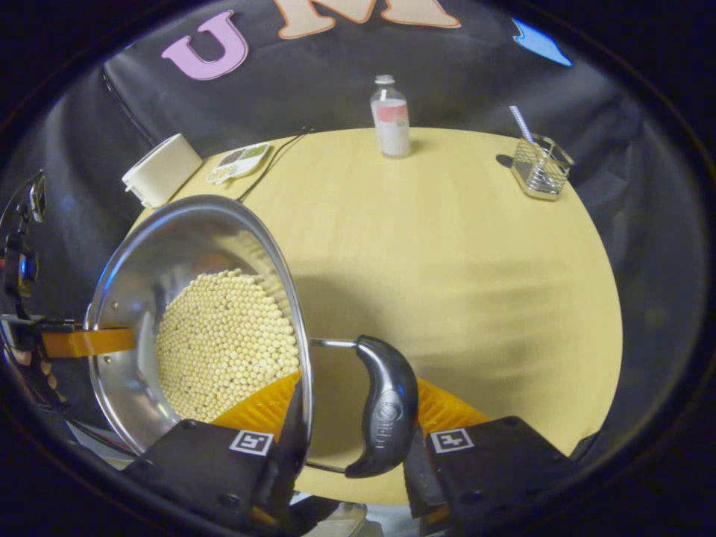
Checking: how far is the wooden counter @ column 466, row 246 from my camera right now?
27.9 cm.
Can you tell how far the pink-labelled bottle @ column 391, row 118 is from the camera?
31.3 cm.
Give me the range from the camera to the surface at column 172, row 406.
14.0 cm.
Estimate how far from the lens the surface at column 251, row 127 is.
50.8 cm.
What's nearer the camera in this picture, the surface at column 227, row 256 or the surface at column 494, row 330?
The surface at column 227, row 256.
